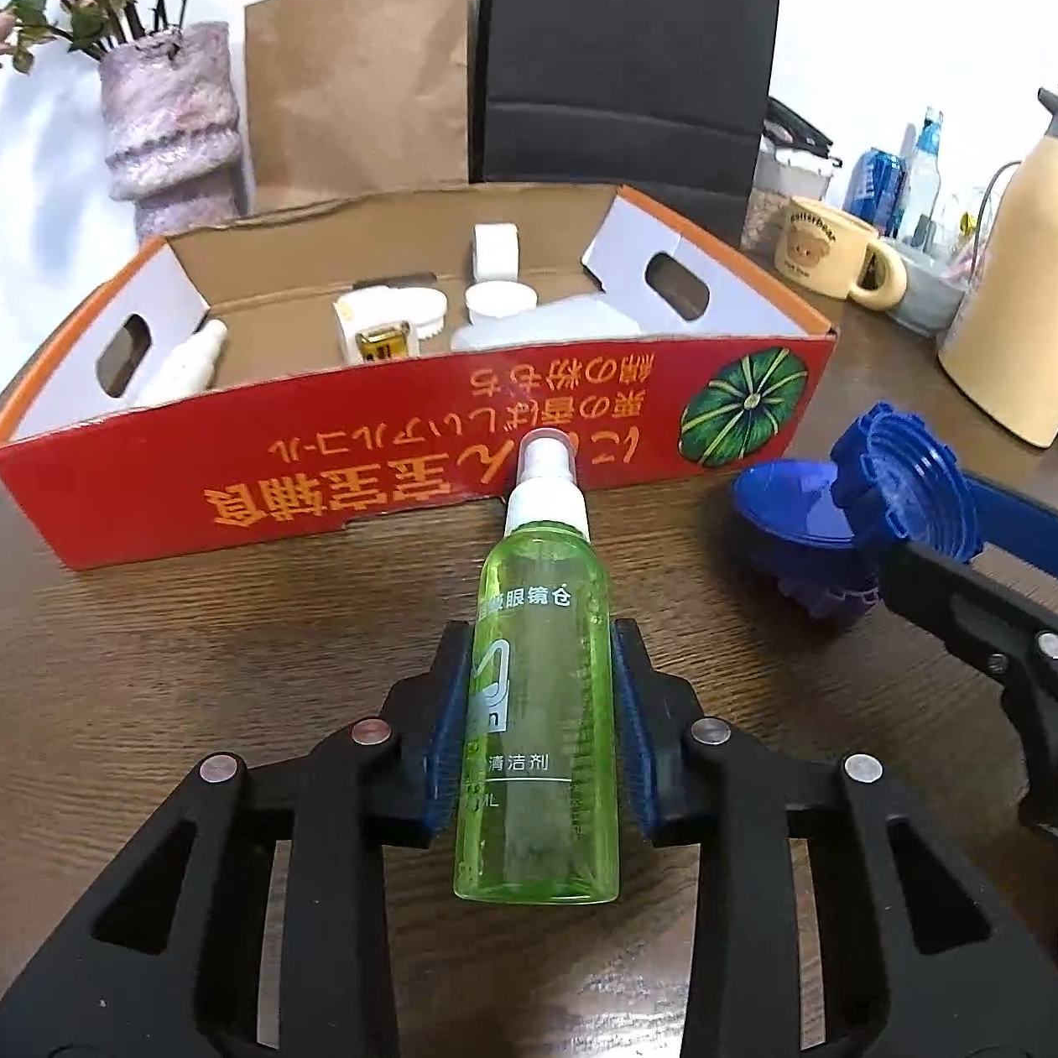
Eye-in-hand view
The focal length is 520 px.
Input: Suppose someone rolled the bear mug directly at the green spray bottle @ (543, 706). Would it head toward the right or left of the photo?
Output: Left.
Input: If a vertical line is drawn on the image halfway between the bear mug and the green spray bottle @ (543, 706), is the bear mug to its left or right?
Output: Right.
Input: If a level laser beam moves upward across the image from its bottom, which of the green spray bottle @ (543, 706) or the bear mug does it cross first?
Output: The green spray bottle.
